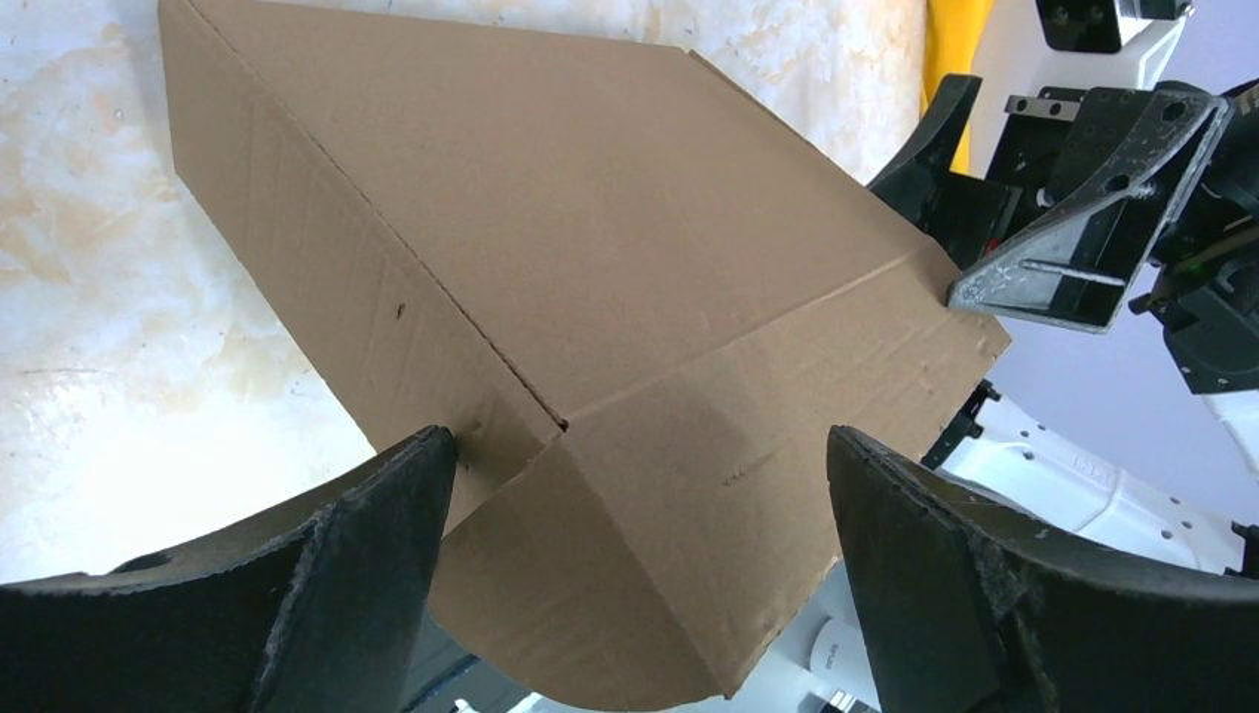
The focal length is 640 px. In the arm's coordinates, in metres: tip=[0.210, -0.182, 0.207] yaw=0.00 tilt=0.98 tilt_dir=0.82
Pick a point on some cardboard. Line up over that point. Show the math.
Cardboard: pixel (579, 271)
Where the gripper would land: (639, 440)
Gap right in the picture ≈ 0.007 m (measured in the arm's xy plane; from this camera angle, the point appears left of the landing spot)
Gap up in the picture ≈ 0.037 m
Picture right, in the arm's axes = (cos(yaw), sin(yaw)) = (cos(0.00), sin(0.00)) = (1.000, 0.000)
Picture up, in the arm's axes = (-sin(yaw), cos(yaw)) = (0.000, 1.000)
Move = gap right × picture right + gap up × picture up = 0.007 × (1.000, 0.000) + 0.037 × (0.000, 1.000) = (0.007, 0.037) m
Target = tip + move = (0.210, -0.182) + (0.007, 0.037) = (0.217, -0.145) m
Distance to move = √(0.007² + 0.037²) = 0.038 m
Lined up before the move (within 0.02 m)? 0.038 ≥ 0.02, so no
